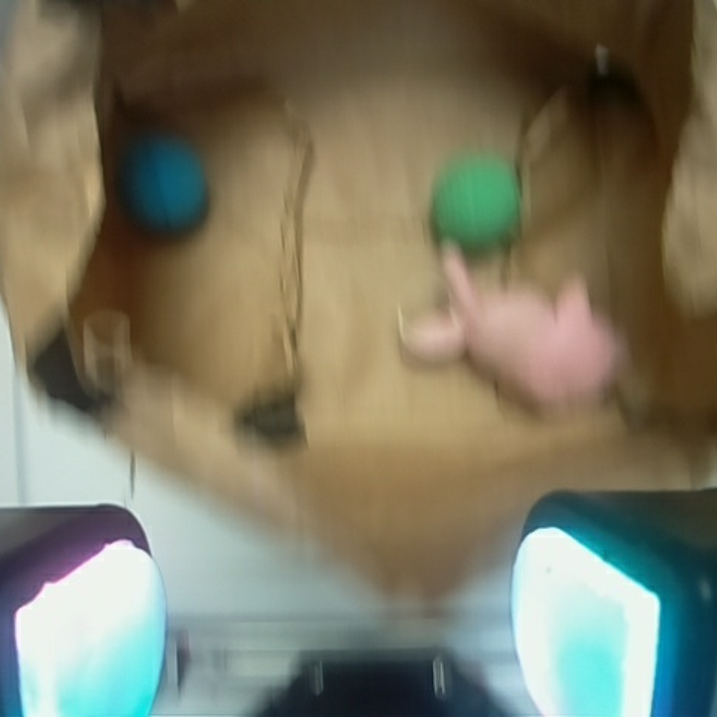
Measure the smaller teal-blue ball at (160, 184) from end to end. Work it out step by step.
Actual size ≈ 3.9 cm
Opposite edges: (120, 184), (206, 184)
Size in pixels = 206 − 120 = 86 px
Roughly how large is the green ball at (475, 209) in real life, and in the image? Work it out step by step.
Actual size ≈ 4.5 cm
Opposite edges: (475, 156), (475, 253)
Size in pixels = 253 − 156 = 97 px
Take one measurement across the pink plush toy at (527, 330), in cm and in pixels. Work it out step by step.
Actual size ≈ 8.2 cm
Opposite edges: (450, 299), (617, 367)
Size in pixels = √((617 − 450)² + (367 − 299)²) = 180 px
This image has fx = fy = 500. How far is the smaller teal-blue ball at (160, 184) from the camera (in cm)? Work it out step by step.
Distance = focal length × actual size / size in pixels = 500 × 3.9 / 86 = 22.7 cm
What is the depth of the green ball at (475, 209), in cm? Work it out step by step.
Distance = focal length × actual size / size in pixels = 500 × 4.5 / 97 = 23.2 cm
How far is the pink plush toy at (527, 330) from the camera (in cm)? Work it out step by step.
Distance = focal length × actual size / size in pixels = 500 × 8.2 / 180 = 22.8 cm
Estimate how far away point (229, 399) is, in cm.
24.0
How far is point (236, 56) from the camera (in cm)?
22.5
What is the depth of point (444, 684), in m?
0.230
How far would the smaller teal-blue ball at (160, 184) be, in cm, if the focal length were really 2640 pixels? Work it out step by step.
Distance = focal length × actual size / size in pixels = 2640 × 3.9 / 86 = 119.7 cm
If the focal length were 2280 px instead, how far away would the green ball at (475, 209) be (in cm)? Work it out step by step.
Distance = focal length × actual size / size in pixels = 2280 × 4.5 / 97 = 105.8 cm
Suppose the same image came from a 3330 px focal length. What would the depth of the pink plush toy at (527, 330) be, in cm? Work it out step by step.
Distance = focal length × actual size / size in pixels = 3330 × 8.2 / 180 = 151.7 cm
